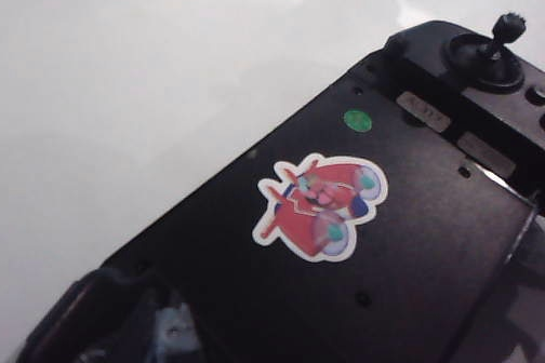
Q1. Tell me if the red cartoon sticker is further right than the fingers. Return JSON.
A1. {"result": true}

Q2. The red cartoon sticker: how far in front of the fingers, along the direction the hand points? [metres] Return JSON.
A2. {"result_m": 0.052}

